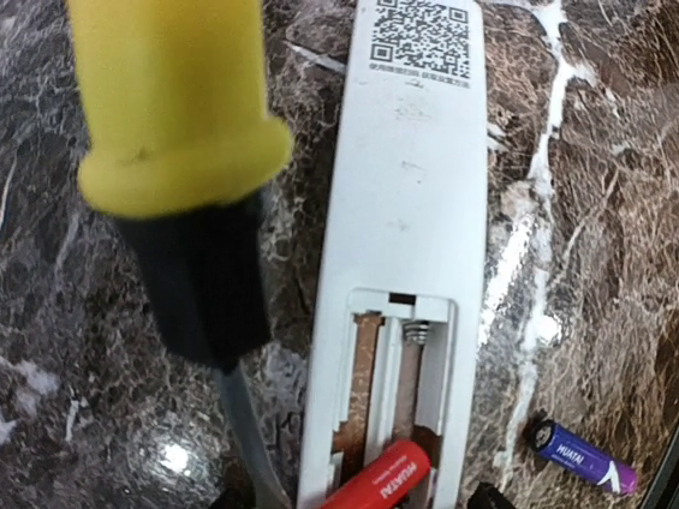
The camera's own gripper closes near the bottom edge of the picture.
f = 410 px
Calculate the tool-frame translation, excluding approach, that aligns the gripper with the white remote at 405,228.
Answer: right: 1 centimeter and up: 6 centimeters
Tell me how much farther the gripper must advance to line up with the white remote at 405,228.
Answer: about 2 centimeters
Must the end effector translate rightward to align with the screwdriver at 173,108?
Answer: no
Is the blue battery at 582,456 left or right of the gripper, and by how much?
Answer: right: 6 centimeters
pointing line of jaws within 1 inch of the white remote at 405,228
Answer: no
